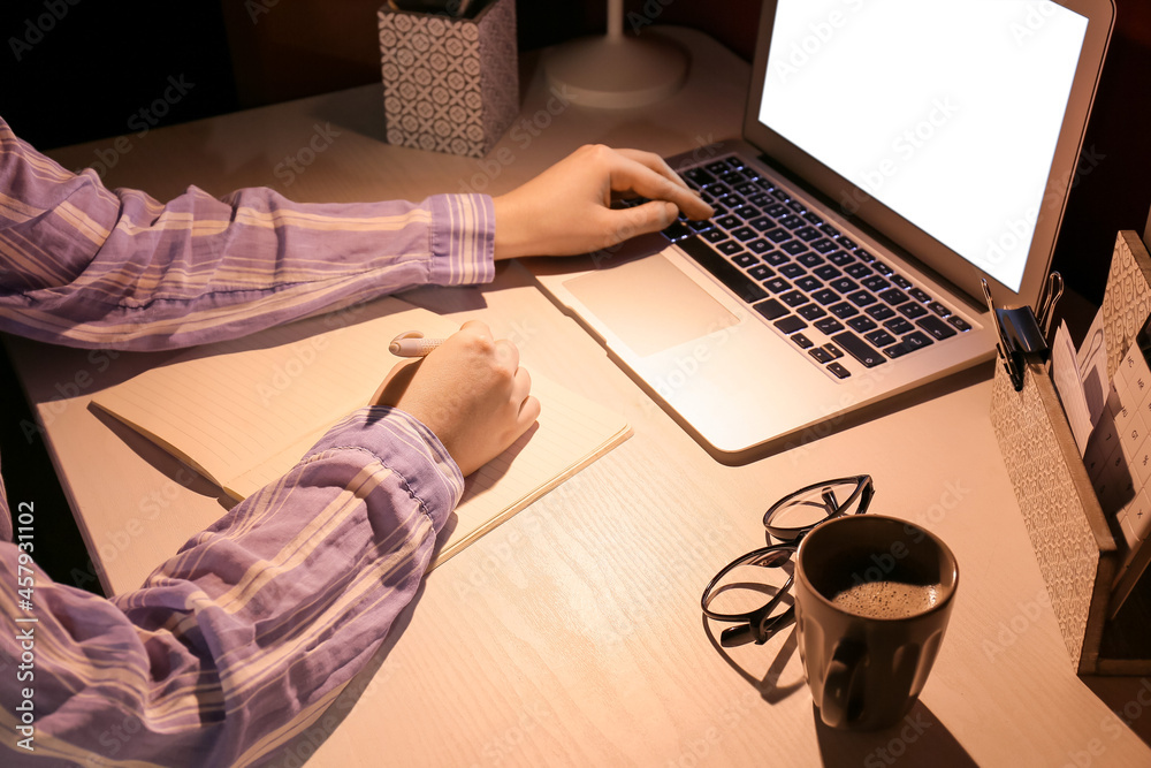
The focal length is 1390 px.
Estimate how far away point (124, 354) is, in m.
0.81
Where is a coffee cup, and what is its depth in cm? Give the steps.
Pixel: (871, 616)
Opposite edges: (858, 729), (881, 515)
Apparent span = √((881 - 858)² + (729 - 515)²) = 215 px
Actual span ≈ 9.2 cm
Depth = focal length · actual span / apparent span = 1390 · 9.2 / 215 = 59.5 cm
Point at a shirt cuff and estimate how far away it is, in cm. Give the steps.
Pixel: (402, 455)
Opposite edges: (345, 418), (462, 495)
Apparent span = √((462 - 345)² + (495 - 418)²) = 140 px
Actual span ≈ 7.0 cm
Depth = focal length · actual span / apparent span = 1390 · 7.0 / 140 = 69.5 cm
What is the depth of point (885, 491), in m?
0.72
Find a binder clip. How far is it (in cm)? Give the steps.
Pixel: (1021, 334)
Opposite edges: (1015, 390), (1052, 273)
Apparent span = √((1052 - 1015)² + (390 - 273)²) = 123 px
Actual span ≈ 6.1 cm
Depth = focal length · actual span / apparent span = 1390 · 6.1 / 123 = 68.9 cm
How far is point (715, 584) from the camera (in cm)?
66.8
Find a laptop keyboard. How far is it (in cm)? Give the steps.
Pixel: (806, 274)
Opposite edges: (681, 173), (921, 348)
Apparent span = √((921 - 681)² + (348 - 173)²) = 297 px
Actual span ≈ 17.9 cm
Depth = focal length · actual span / apparent span = 1390 · 17.9 / 297 = 83.8 cm
